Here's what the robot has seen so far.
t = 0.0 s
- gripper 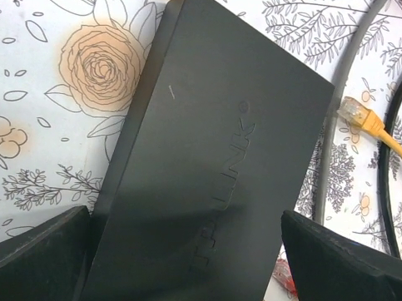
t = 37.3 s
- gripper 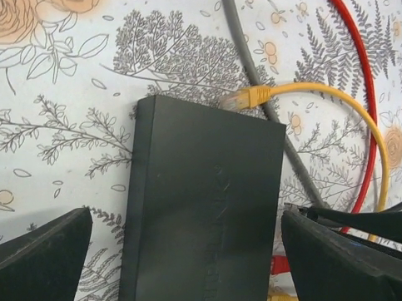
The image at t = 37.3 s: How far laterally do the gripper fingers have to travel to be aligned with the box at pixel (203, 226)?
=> Right by 1.0 cm
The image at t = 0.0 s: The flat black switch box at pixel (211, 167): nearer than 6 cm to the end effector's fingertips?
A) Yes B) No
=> A)
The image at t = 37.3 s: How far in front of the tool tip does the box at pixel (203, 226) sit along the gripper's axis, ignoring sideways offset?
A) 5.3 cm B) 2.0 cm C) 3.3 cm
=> B)
